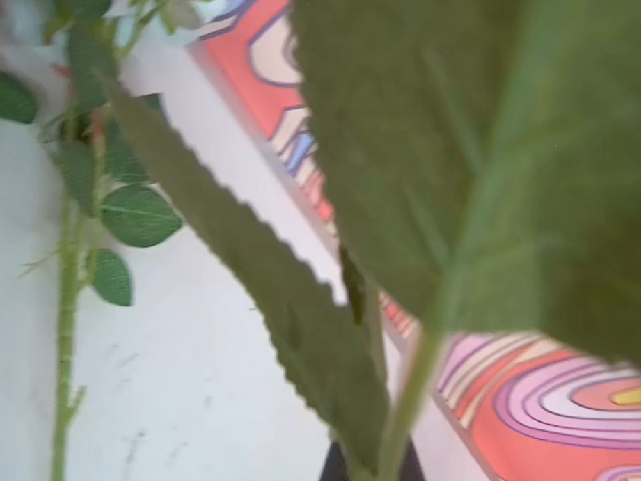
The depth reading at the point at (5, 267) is 22.8 centimetres.
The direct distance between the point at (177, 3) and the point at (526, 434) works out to 60.7 centimetres.
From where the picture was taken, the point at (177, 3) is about 28.3 centimetres away.
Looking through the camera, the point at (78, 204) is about 23.3 centimetres away.
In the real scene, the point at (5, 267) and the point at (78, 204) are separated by 3.9 centimetres, point to point.
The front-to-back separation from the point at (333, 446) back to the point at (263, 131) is 32.2 centimetres.
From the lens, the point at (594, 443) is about 58.7 centimetres away.
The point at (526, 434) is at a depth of 61.0 centimetres.
